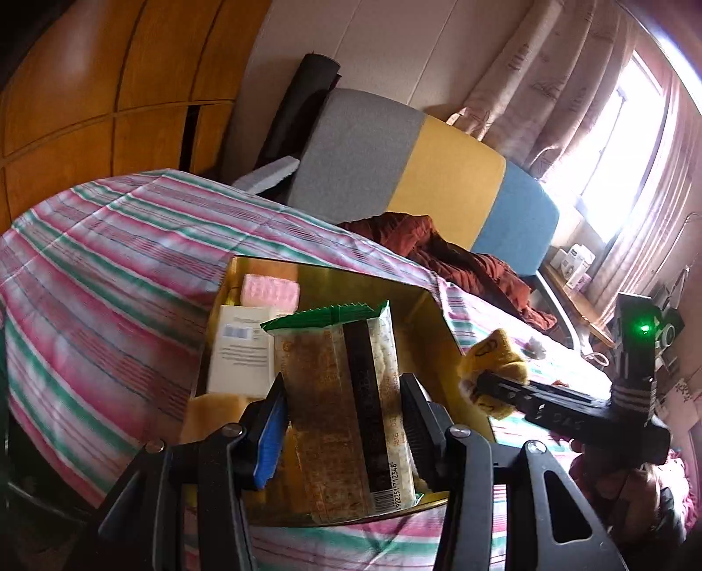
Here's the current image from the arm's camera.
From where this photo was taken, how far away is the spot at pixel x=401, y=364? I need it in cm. 31.9
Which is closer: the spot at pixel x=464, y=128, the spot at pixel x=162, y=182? spot at pixel x=162, y=182
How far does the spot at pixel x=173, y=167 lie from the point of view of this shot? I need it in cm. 80.4
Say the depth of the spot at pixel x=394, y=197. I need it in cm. 92.2
